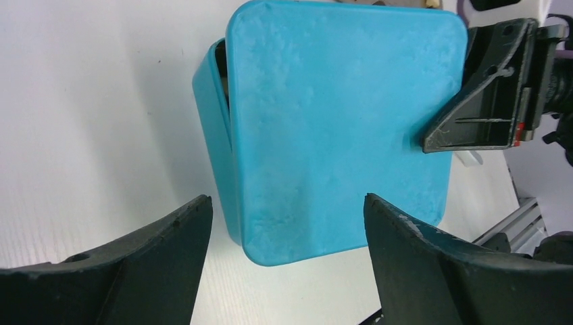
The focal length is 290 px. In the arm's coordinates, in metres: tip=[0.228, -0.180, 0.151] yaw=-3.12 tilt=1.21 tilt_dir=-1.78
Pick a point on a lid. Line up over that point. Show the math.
Lid: at (344, 70)
Spot straight below the gripper: (241, 211)
Gap right in the picture ≈ 0.048 m
Gap up in the picture ≈ 0.092 m
Picture right, in the arm's axes = (cos(yaw), sin(yaw)) = (cos(-3.12), sin(-3.12)) = (-1.000, -0.022)
Picture up, in the arm's axes = (-sin(yaw), cos(yaw)) = (0.022, -1.000)
Move = gap right × picture right + gap up × picture up = 0.048 × (-1.000, -0.022) + 0.092 × (0.022, -1.000) = (-0.046, -0.093) m
Goal = tip + move = (0.228, -0.180) + (-0.046, -0.093) = (0.182, -0.273) m
Length of the move = √((-0.046)² + (-0.093)²) = 0.104 m
Lined up already (within 0.02 m)? 0.104 ≥ 0.02, so no
